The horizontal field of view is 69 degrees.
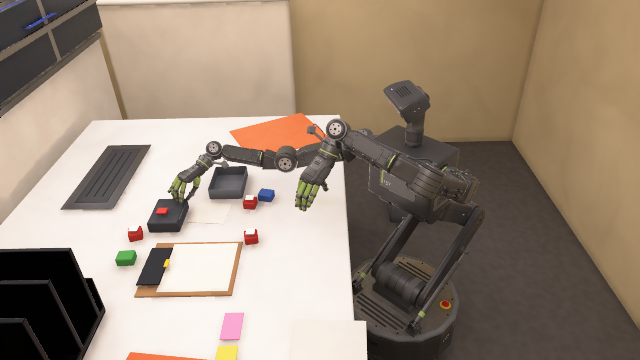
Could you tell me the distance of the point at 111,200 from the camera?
1956mm

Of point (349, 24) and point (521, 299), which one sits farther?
point (349, 24)

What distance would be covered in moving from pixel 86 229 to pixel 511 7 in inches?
115.11

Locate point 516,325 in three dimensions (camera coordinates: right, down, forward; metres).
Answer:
(0.957, 0.709, 2.286)

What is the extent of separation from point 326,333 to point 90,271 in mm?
864

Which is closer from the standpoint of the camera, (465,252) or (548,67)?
(465,252)

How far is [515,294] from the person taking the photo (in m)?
2.446

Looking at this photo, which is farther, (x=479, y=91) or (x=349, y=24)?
(x=479, y=91)

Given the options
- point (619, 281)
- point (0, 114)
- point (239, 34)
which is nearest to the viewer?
point (0, 114)

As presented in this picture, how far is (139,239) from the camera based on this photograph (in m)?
1.754

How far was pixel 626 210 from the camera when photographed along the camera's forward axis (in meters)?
2.323

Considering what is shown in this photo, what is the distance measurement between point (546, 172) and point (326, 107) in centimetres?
162.3

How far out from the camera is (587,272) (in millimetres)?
2560

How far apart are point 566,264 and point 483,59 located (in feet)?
5.109

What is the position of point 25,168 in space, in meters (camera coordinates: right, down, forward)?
(-1.342, -0.052, 2.138)

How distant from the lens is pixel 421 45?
3.329 m

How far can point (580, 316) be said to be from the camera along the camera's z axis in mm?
2319

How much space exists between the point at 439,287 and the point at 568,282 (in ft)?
3.144

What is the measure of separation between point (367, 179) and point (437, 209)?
1640 millimetres

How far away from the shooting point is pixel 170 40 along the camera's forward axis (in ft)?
10.220

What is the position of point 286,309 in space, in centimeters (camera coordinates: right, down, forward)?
(-10.5, 40.5, 146.9)

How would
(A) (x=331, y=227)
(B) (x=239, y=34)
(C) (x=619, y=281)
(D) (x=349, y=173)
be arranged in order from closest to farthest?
(A) (x=331, y=227) → (C) (x=619, y=281) → (B) (x=239, y=34) → (D) (x=349, y=173)

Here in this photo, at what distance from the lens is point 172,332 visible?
140.9 cm
